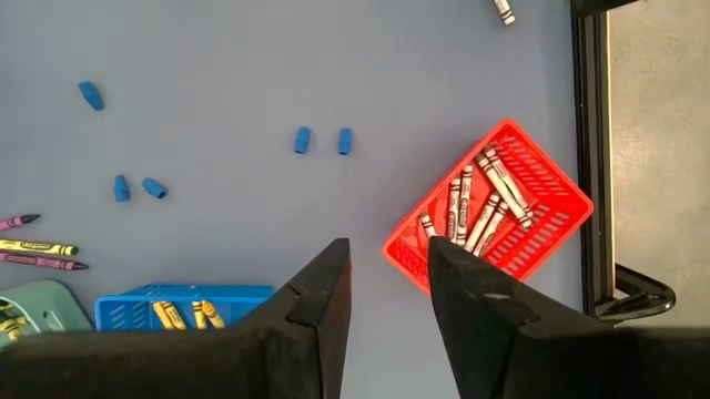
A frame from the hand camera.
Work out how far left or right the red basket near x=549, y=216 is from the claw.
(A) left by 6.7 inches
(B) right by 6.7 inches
(B)
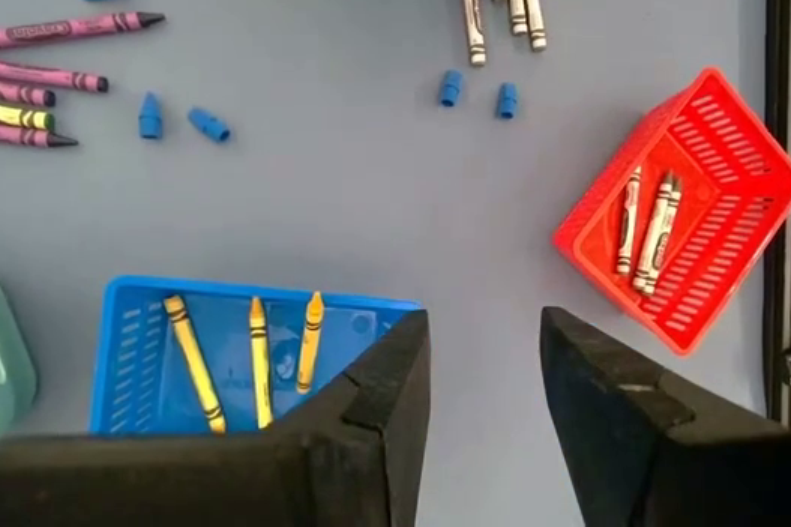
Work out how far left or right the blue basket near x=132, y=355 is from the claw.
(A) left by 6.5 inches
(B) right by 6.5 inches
(A)
